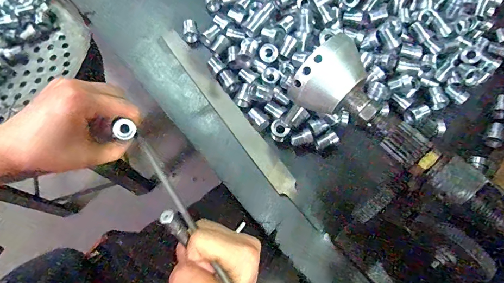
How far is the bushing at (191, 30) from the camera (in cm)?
40.9
